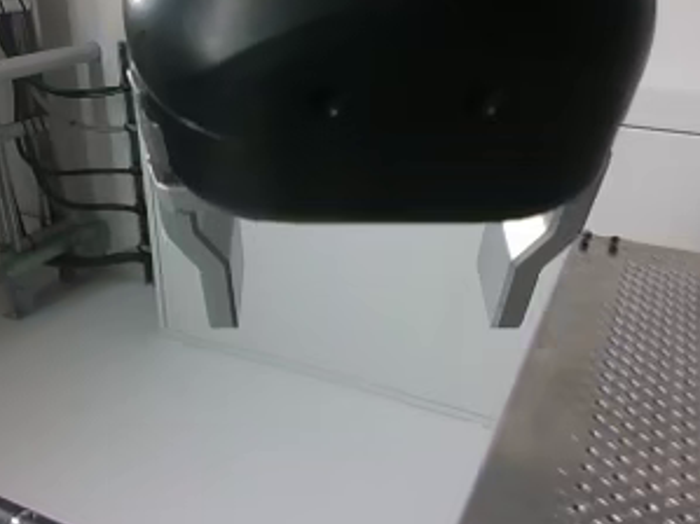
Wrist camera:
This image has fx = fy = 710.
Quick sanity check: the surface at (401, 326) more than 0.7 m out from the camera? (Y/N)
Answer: Y
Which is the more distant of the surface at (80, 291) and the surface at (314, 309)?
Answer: The surface at (80, 291) is farther.
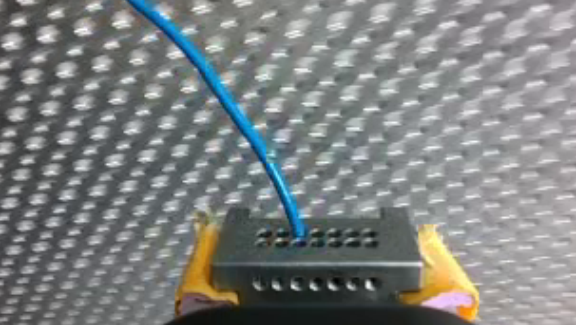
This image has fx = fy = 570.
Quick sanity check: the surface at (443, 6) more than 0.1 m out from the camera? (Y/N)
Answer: Y
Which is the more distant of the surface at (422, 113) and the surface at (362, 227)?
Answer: The surface at (422, 113) is farther.
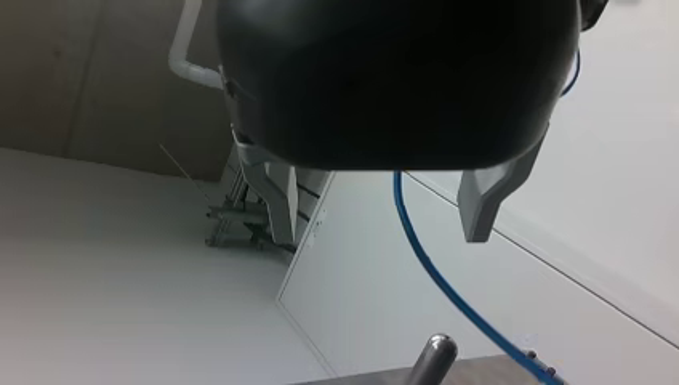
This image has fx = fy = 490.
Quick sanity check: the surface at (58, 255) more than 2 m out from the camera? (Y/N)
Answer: N
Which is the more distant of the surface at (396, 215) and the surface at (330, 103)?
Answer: The surface at (396, 215) is farther.
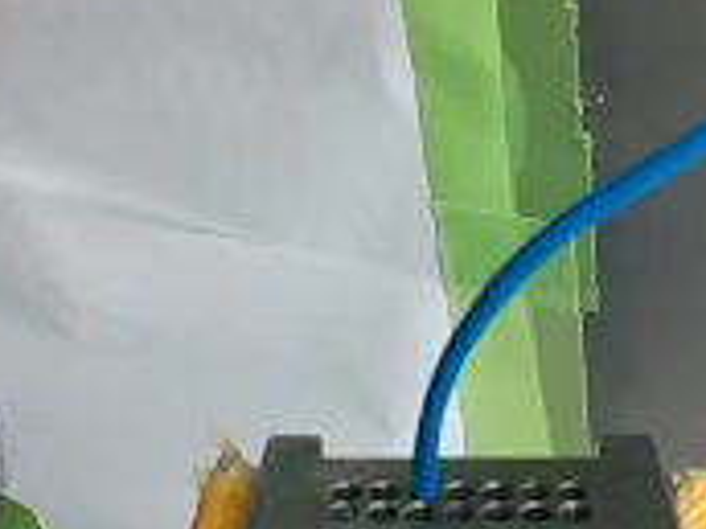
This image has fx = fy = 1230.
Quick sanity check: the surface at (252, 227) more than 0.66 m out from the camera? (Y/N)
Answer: N
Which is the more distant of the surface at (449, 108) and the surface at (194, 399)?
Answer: The surface at (194, 399) is farther.
